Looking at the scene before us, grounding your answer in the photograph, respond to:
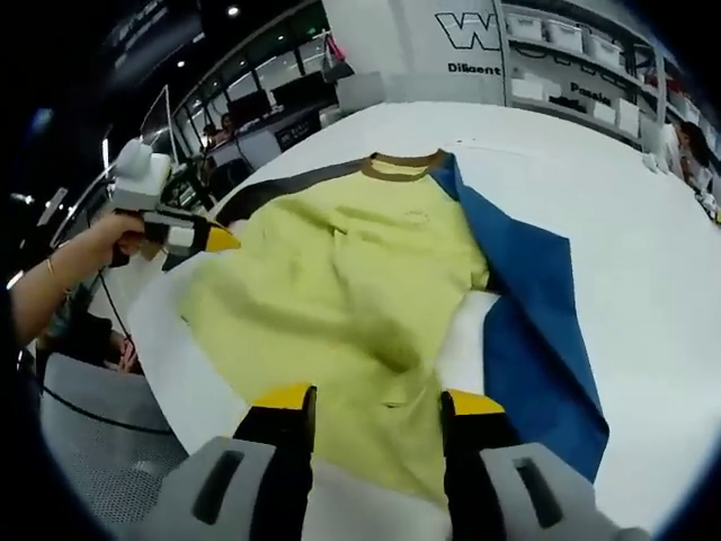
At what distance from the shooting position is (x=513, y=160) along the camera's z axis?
0.993 feet

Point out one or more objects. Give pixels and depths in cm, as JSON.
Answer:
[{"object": "blue sleeve", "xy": [530, 315], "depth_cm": 13.1}]

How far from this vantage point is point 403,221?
0.23 metres

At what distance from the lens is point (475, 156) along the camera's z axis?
0.33 metres

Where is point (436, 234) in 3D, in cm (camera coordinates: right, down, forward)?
(5.8, -4.3, 21.1)

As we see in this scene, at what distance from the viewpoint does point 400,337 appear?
14.5 centimetres

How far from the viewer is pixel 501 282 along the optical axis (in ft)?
0.52

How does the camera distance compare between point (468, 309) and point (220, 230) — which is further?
point (220, 230)

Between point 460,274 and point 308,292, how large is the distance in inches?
4.97

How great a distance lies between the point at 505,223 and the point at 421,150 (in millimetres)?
250

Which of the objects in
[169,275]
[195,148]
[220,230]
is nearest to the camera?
[220,230]

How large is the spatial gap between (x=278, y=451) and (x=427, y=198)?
26.2 cm

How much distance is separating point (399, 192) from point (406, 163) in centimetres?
8.4

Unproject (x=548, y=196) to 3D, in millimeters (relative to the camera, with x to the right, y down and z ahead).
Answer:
(223, -109, 230)

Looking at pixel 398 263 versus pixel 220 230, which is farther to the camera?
pixel 220 230

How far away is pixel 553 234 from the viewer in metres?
0.14

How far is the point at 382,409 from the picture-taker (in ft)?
0.42

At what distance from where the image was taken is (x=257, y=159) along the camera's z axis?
72.78 inches
